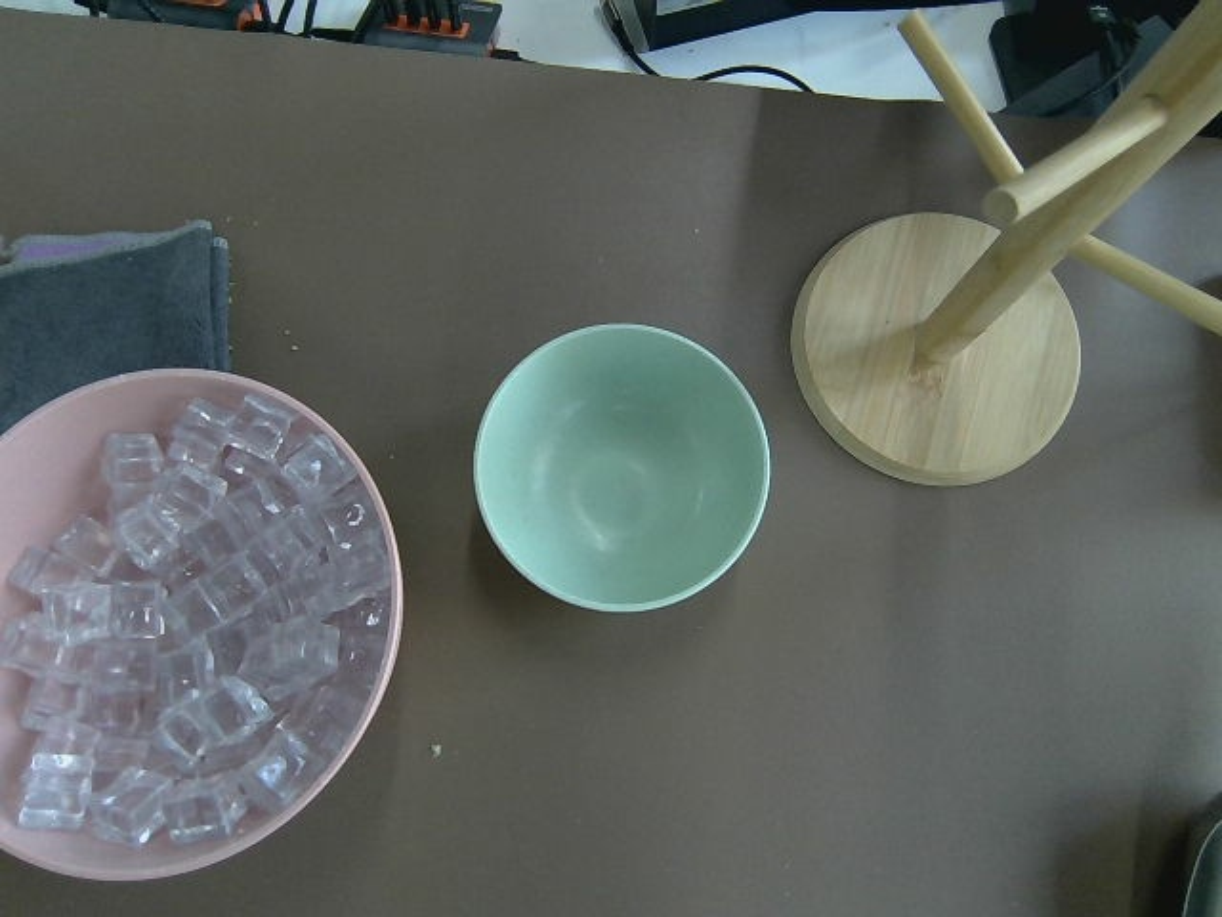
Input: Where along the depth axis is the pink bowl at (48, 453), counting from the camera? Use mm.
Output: 382
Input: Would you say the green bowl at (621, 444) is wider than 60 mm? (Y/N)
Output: Y
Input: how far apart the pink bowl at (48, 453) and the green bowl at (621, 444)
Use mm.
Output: 257
